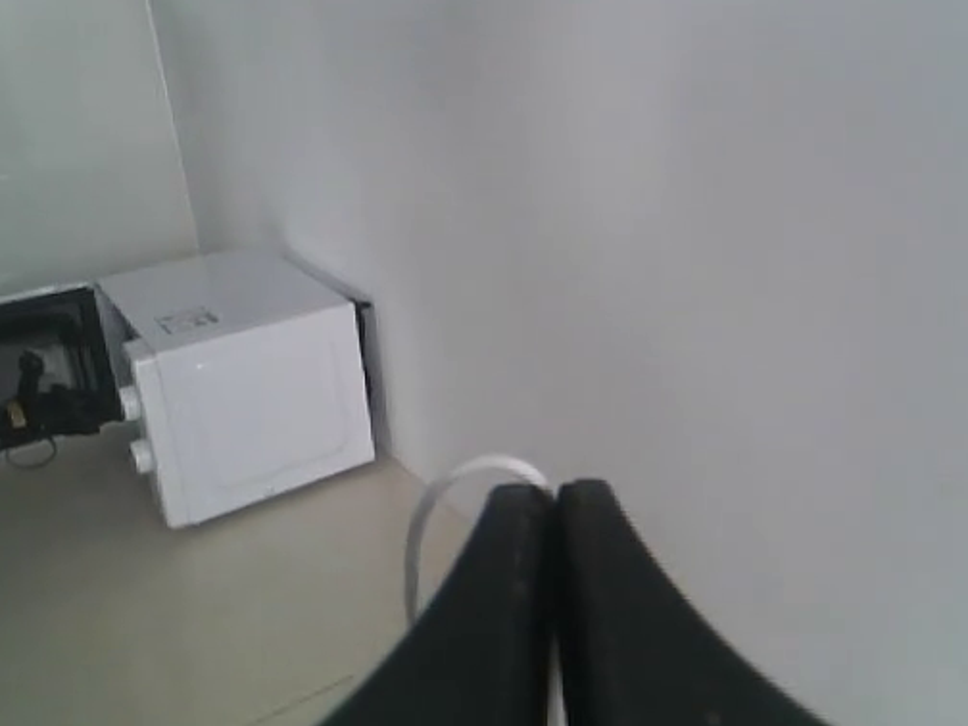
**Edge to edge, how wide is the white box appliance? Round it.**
0.3m

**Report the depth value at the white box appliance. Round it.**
1.3m

